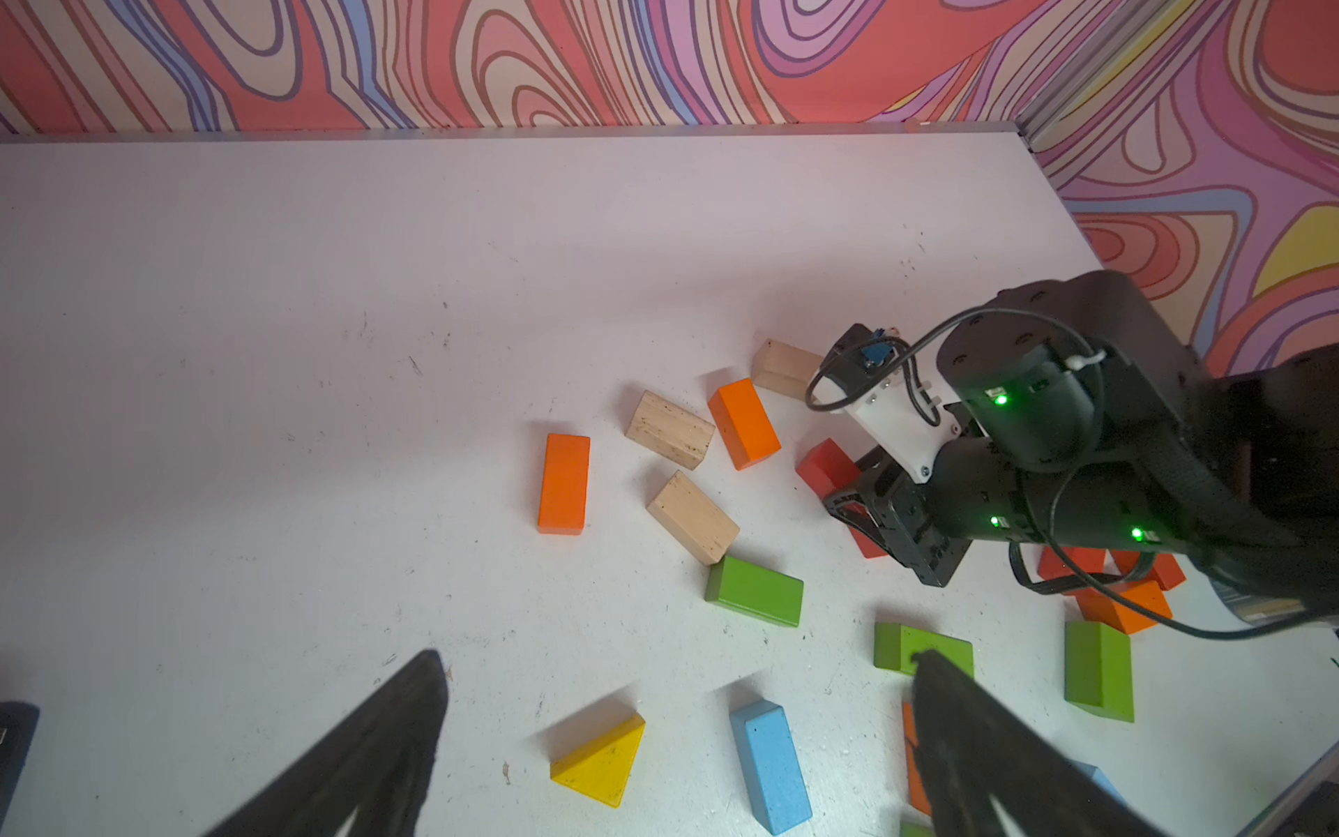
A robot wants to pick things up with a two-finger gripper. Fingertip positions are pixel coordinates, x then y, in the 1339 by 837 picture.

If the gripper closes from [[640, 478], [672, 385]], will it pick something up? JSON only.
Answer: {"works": true}

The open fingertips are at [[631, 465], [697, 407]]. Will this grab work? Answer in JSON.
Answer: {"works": true}

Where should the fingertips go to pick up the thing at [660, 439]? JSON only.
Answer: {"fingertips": [[623, 415], [711, 455]]}

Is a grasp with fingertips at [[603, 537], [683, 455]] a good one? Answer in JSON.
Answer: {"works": false, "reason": "off_balance"}

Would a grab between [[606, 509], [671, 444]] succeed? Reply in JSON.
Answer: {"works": false, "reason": "misses"}

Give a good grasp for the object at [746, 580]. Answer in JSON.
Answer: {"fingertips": [[686, 611], [743, 520]]}

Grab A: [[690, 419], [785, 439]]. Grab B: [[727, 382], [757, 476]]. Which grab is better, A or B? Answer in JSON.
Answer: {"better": "B", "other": "blocked"}

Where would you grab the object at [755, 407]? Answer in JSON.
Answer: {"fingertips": [[702, 393], [776, 466]]}

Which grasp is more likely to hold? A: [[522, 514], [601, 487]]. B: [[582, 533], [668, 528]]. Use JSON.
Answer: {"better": "A", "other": "finger_hits_object"}

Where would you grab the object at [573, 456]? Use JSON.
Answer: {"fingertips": [[529, 486], [600, 491]]}

